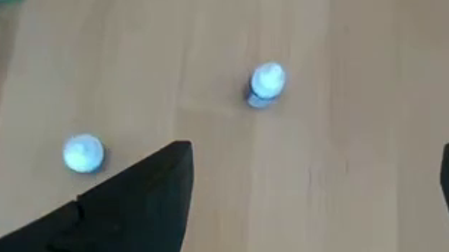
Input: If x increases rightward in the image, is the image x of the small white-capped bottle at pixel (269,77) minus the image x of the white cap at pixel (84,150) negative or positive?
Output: Positive.
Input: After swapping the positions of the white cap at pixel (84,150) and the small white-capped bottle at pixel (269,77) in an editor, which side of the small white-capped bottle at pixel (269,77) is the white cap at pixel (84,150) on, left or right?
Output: Right.
